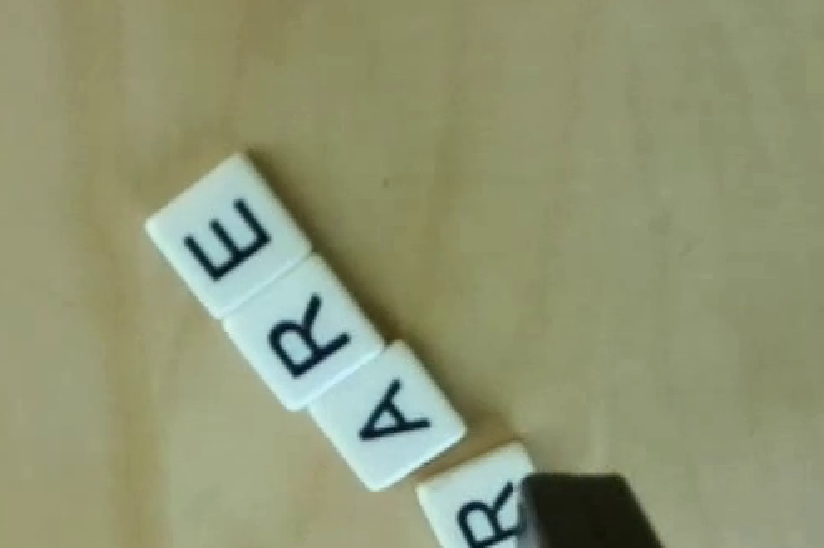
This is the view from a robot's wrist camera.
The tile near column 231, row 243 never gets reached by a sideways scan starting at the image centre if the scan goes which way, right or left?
Right.
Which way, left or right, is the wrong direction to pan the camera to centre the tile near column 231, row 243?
Right.
